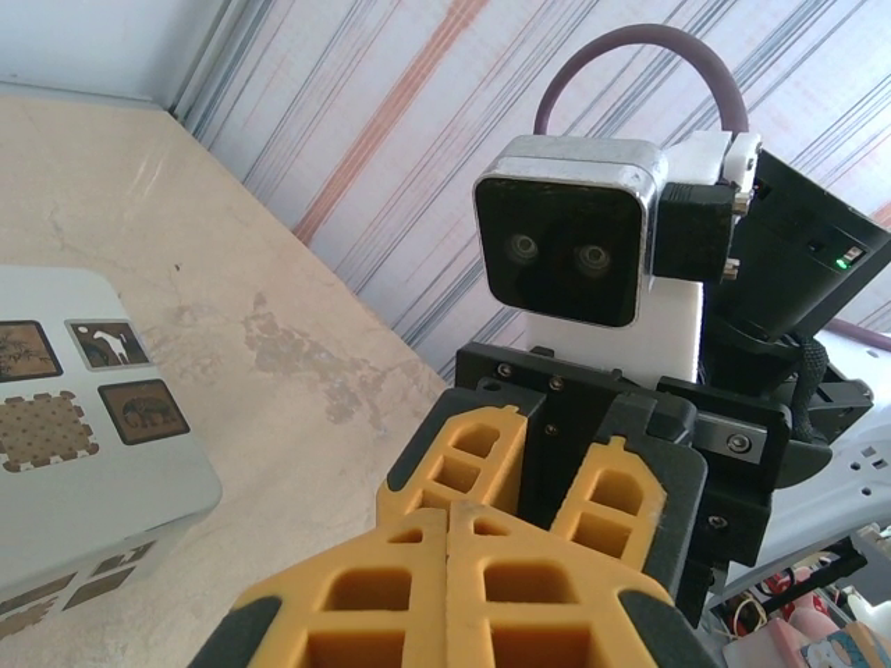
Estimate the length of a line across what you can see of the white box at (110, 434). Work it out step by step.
Physical span ≈ 17.9 cm
Edges: (110, 285), (110, 590)
Apparent span = 590 - 285 = 305 px
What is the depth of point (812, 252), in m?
0.164
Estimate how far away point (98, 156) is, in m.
0.565
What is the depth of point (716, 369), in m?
0.192
